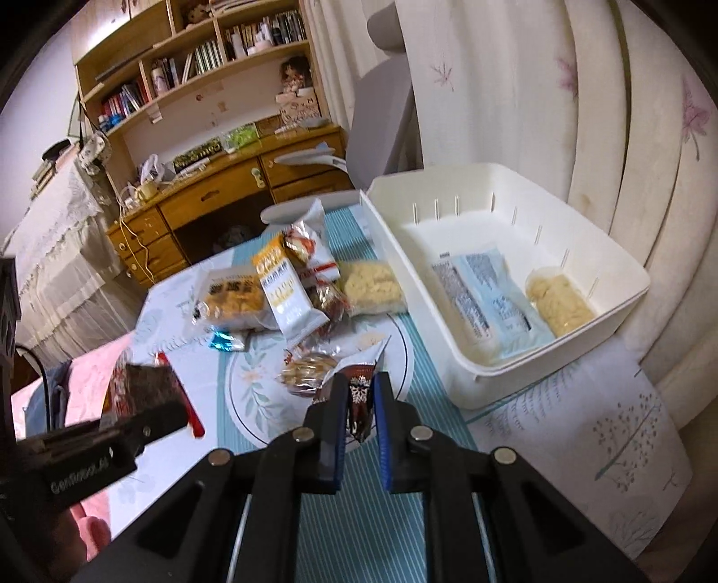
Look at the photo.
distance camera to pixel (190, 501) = 4.7 centimetres
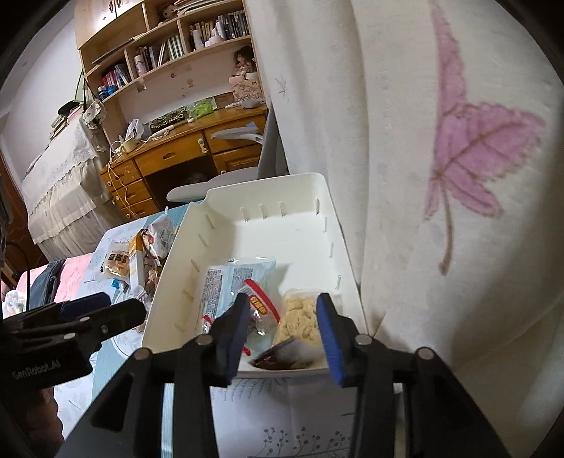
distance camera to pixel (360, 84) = 8.6 centimetres
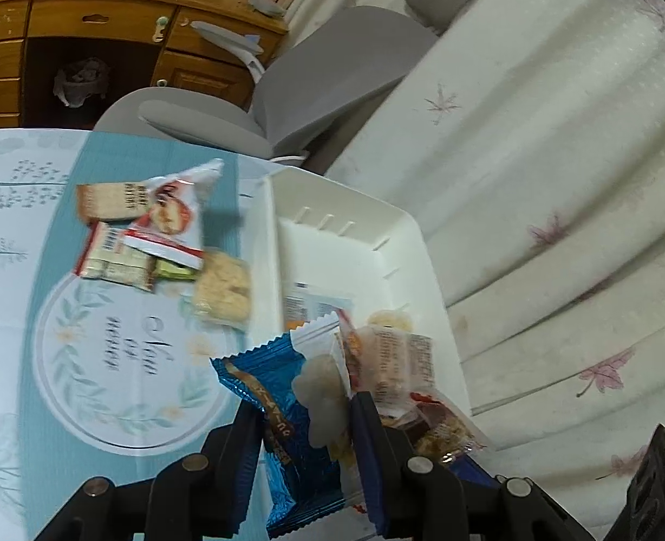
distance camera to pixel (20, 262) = 22.3 centimetres
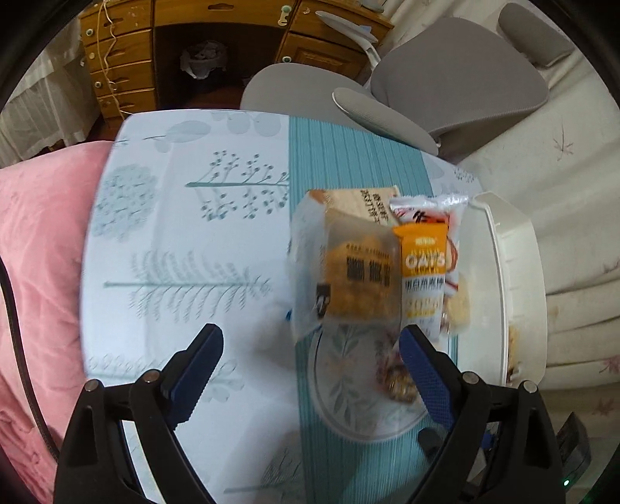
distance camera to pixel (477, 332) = 23.9 centimetres
